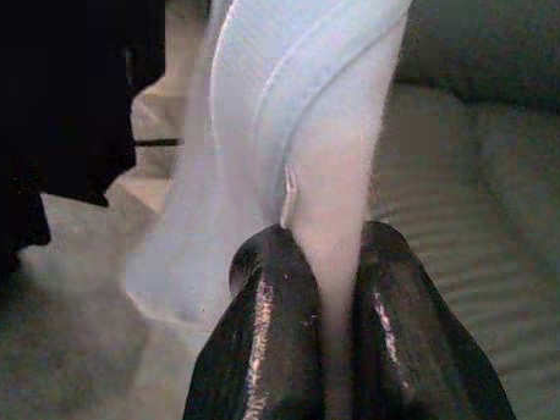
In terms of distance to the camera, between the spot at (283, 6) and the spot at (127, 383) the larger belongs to the spot at (127, 383).
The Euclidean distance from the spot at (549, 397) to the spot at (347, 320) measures 37.8 cm.
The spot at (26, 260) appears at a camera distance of 83.9 cm.
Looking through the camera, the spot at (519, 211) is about 54.0 cm away.
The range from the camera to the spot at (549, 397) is 37.2 cm.
